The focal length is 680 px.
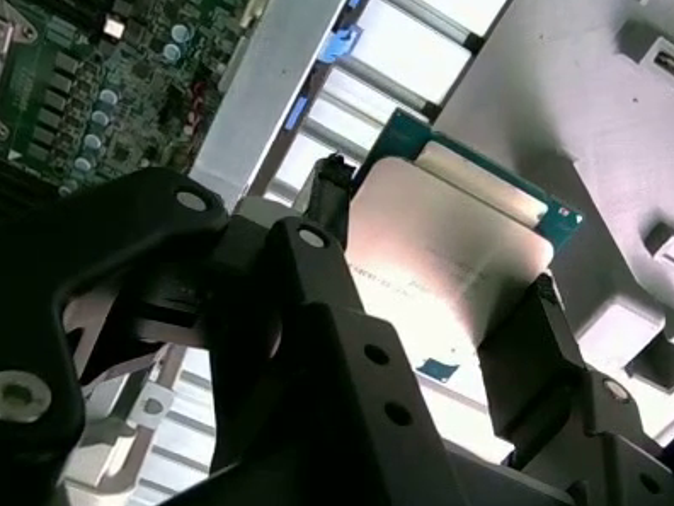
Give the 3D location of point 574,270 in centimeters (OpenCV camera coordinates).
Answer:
(10.0, 0.7, 27.9)

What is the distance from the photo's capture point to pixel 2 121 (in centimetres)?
35.0

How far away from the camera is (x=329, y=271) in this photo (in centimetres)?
10.6

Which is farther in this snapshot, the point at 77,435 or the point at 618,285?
the point at 618,285

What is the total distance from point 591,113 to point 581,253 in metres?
0.099

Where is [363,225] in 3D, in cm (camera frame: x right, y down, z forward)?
(0.6, -0.6, 14.2)

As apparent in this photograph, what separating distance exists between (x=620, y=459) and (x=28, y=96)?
0.332 metres

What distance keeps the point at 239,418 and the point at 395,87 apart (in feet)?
0.914

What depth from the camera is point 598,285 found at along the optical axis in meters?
0.252

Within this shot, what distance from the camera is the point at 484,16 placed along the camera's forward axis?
0.331 meters

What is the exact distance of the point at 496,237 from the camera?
14.5cm

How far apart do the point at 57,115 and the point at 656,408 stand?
41.4 centimetres

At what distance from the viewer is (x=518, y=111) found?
34.8cm

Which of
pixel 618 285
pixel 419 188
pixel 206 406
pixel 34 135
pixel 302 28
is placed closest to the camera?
pixel 419 188

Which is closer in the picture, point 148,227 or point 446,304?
point 148,227

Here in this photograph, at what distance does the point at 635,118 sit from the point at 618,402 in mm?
268

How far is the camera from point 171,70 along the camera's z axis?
0.333 metres

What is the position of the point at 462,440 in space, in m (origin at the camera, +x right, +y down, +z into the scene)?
(0.091, 0.136, 0.477)

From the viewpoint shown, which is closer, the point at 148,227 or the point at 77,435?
the point at 77,435

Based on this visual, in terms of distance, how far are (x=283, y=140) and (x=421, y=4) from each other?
0.094m

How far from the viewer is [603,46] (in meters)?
0.329

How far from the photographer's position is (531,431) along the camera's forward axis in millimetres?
125

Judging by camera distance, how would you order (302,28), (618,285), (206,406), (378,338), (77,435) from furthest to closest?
(206,406) > (618,285) > (302,28) > (378,338) > (77,435)
